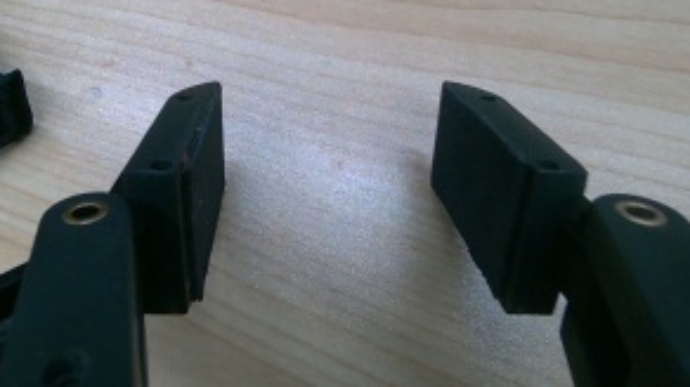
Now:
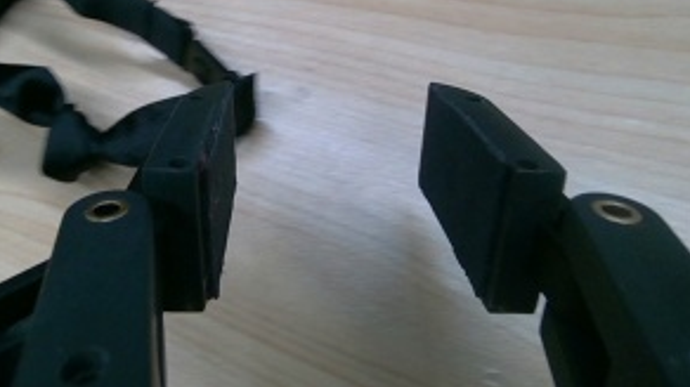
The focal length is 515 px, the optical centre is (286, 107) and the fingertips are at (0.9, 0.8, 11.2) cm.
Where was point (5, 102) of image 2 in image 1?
out of view
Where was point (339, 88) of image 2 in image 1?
[138, 86]
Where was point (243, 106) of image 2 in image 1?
[16, 107]
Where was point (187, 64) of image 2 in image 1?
out of view
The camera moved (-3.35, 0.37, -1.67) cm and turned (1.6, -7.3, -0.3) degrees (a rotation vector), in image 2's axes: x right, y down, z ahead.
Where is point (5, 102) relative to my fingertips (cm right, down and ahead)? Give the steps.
In image 1: out of view, so can't triangulate
Depth by eye ≈ 12.7 cm
Right of the camera = (x − centre x) × depth / focal length = (5 − 286) × 12.7 / 515 = -6.9 cm
Down from the camera = (y − centre y) × depth / focal length = (102 − 107) × 12.7 / 515 = -0.1 cm
Offset = (right, down, depth) − fingertips = (-6.9, -0.1, 12.7) − (0.9, 0.8, 11.2) = (-7.8, -0.9, 1.5) cm
Would the fingertips close on that exact spot? no
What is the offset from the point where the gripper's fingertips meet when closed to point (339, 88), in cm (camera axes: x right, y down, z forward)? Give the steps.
In image 1: (138, 86)
Lens distortion: small
Without the rotation = (138, 86) rotated by (-1.6, 7.3, 0.3) degrees = (207, 100)
Parallax in x = 207 − 339 = -132 px
Pixels from centre = 207 − 286 = -79 px
Depth = (focal length × move right − pixels from centre × move ahead) / parallax = (515 × (-3.35) − (-79) × (-1.67)) / (-132) = (-1725.25 − 131.93) / (-132) = -1857.18 / (-132) = 14.1 cm
Right of the camera = (x − centre x) × depth / focal length = (339 − 286) × 14.1 / 515 = 1.5 cm
Down from the camera = (y − centre y) × depth / focal length = (88 − 107) × 14.1 / 515 = -0.5 cm
Offset = (right, down, depth) − fingertips = (1.5, -0.5, 14.1) − (0.9, 0.8, 11.2) = (0.6, -1.3, 2.9) cm
Would the fingertips close on that exact spot? no
